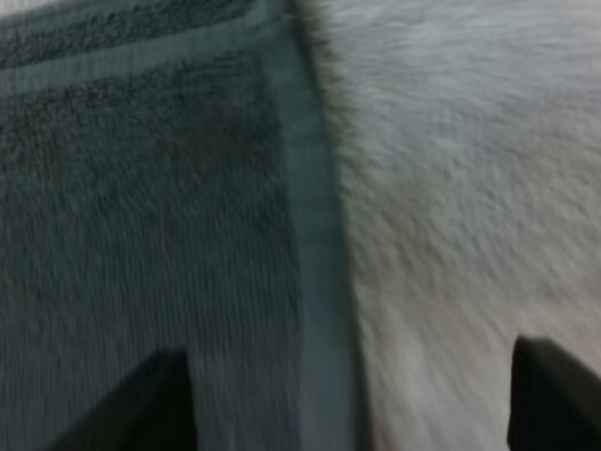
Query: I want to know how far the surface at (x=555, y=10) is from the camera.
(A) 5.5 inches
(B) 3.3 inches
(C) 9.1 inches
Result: (A)
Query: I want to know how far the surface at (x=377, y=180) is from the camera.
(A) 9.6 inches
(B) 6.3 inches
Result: (B)
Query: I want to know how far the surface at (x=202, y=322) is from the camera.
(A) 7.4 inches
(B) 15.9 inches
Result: (A)
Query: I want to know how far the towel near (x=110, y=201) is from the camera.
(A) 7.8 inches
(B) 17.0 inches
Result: (A)
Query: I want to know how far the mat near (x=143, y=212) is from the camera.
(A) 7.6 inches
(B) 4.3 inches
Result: (A)
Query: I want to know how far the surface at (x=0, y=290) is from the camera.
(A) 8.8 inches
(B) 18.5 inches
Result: (A)
